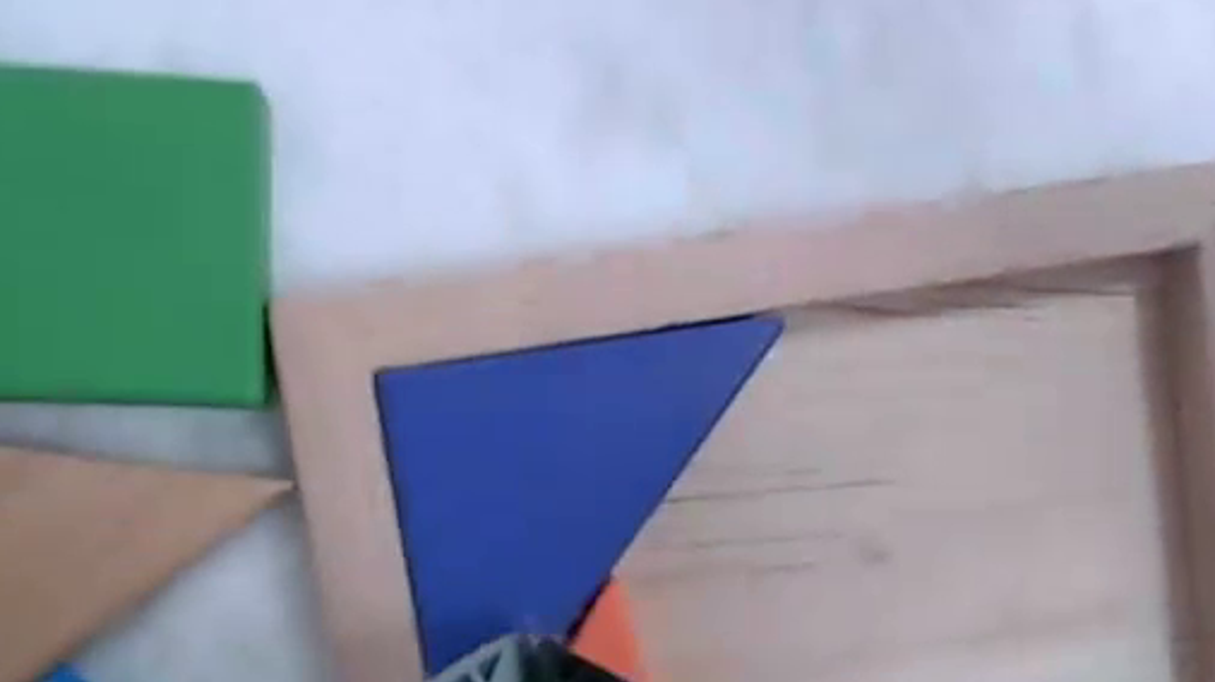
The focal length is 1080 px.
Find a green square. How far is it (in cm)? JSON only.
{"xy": [92, 205], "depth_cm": 11.6}
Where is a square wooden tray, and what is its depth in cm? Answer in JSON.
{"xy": [966, 575], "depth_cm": 13.7}
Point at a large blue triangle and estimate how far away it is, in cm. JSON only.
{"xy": [534, 457], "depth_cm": 12.4}
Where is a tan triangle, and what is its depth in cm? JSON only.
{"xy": [58, 541], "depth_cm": 11.8}
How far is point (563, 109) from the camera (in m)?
0.13
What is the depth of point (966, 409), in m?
0.14
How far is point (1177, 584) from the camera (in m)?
0.14
